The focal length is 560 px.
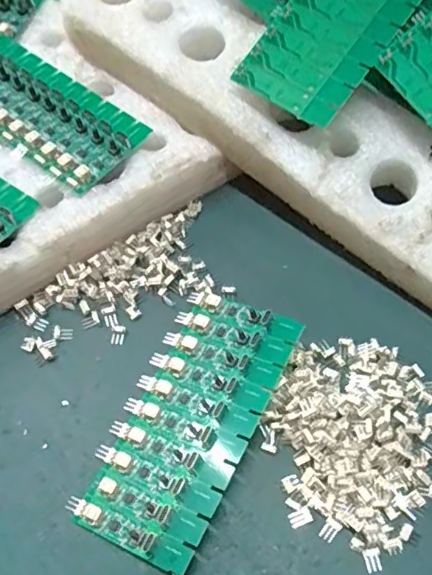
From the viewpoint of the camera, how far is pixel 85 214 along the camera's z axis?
12.90 inches

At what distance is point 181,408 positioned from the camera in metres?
0.283

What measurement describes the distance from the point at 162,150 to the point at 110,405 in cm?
15.7

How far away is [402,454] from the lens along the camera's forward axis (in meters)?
0.263

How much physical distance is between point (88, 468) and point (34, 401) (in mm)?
50

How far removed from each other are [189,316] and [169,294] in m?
0.026

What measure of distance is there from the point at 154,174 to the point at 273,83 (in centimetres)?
8.3

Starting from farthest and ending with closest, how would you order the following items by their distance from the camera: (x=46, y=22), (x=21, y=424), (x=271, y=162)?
(x=46, y=22) > (x=271, y=162) > (x=21, y=424)

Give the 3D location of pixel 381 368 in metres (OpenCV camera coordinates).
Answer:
(0.088, 0.044, 0.292)

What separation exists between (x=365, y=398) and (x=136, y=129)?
8.30 inches

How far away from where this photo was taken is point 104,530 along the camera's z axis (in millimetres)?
255

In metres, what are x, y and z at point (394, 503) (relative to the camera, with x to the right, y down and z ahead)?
(0.085, 0.103, 0.253)

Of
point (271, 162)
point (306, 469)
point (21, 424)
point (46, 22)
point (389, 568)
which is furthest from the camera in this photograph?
point (46, 22)

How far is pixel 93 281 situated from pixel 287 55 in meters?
0.164

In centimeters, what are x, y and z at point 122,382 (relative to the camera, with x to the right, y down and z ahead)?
(-5.0, 5.2, 30.1)

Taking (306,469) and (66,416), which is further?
(66,416)

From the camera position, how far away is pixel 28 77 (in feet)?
1.257

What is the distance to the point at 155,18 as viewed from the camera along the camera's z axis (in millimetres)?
364

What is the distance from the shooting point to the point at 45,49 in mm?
412

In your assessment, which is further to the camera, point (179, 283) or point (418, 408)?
point (179, 283)

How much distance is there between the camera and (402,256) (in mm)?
299

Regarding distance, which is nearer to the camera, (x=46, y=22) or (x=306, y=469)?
(x=306, y=469)

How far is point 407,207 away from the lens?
0.309 metres
